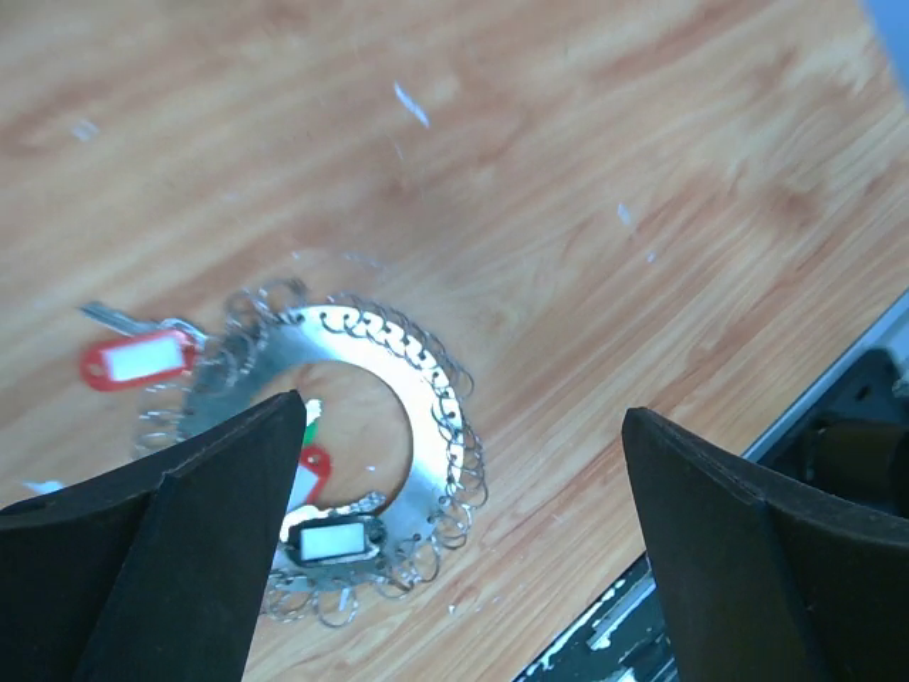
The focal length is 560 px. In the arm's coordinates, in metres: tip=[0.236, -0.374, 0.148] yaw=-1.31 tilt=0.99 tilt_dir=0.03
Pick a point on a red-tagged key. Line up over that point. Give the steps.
Red-tagged key: pixel (159, 355)
Spot straight below the gripper: (370, 401)
Error right in the image ≈ -0.098 m
Error up in the image ≈ 0.019 m
Image right, in the arm's axes = (cos(yaw), sin(yaw)) = (cos(-1.31), sin(-1.31)) = (0.258, -0.966)
Image up, in the arm's axes = (-sin(yaw), cos(yaw)) = (0.966, 0.258)
Move = error right × image right + error up × image up = -0.098 × (0.258, -0.966) + 0.019 × (0.966, 0.258) = (-0.007, 0.100) m
New position = tip + move = (0.236, -0.374) + (-0.007, 0.100) = (0.229, -0.274) m
Distance to move = √((-0.007)² + 0.100²) = 0.100 m
Lined up before the move (within 0.02 m)? 0.100 ≥ 0.02, so no
